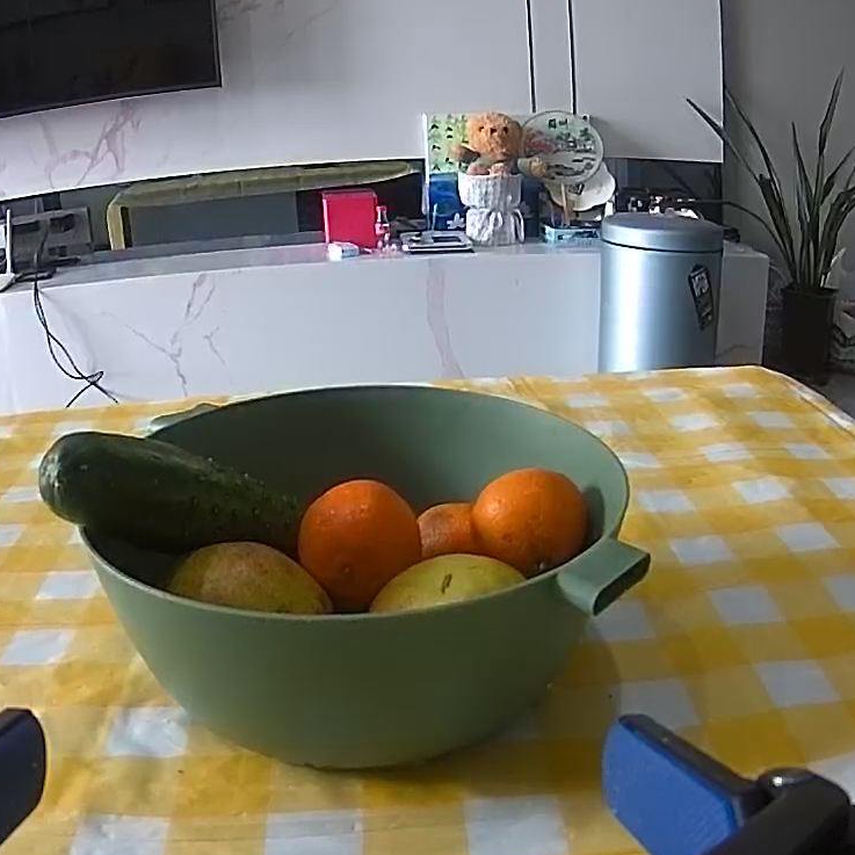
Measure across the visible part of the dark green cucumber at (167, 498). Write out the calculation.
Actual span ≈ 3.7 cm
Endpoints: (150, 549), (185, 449)
Span in pixels = √((185 - 150)² + (549 - 449)²) = 106 px
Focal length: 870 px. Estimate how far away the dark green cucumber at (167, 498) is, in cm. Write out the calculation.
Depth = focal length · actual span / span in pixels = 870 · 3.7 / 106 = 30.4 cm
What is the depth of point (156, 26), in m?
1.63
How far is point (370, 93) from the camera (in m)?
1.79
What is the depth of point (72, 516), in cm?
26.6
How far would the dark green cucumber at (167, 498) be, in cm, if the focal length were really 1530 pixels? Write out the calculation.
Depth = focal length · actual span / span in pixels = 1530 · 3.7 / 106 = 53.4 cm
